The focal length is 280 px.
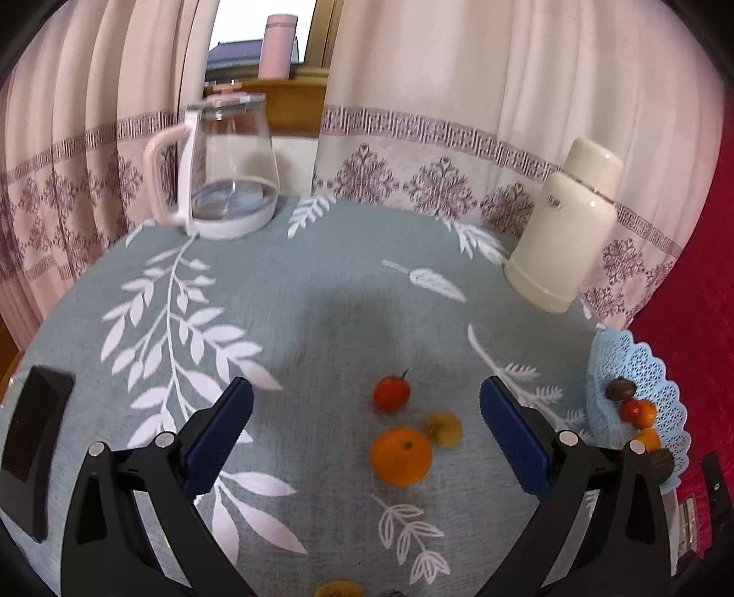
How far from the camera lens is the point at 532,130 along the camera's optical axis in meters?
0.424

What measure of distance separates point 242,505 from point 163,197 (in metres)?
0.334

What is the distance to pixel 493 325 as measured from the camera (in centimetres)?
29.3

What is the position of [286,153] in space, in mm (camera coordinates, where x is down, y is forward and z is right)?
(-299, 502, -158)

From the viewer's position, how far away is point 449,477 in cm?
16.5

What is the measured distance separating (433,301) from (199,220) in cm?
31.5

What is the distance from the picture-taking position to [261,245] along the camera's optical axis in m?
0.340

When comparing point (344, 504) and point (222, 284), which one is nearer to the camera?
point (344, 504)

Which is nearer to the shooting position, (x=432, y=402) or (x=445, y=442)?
(x=445, y=442)

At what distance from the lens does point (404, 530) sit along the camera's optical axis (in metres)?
0.133

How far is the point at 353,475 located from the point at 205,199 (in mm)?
365

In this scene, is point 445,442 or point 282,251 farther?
point 282,251

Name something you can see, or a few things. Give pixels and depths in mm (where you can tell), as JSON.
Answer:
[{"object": "glass kettle", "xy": [230, 170]}, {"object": "blurred yellowish fruit", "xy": [443, 428], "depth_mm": 176}, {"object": "small red tomato", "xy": [390, 394], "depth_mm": 193}, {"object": "cream thermos", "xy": [569, 225], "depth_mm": 282}, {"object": "round table", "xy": [321, 285], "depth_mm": 297}]

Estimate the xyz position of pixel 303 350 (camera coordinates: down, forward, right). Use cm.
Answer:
(4.1, 23.1, -5.1)

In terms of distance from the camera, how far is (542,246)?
1.053ft

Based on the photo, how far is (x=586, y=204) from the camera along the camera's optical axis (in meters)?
0.258

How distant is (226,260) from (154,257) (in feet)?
0.343

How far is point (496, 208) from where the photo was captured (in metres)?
0.553
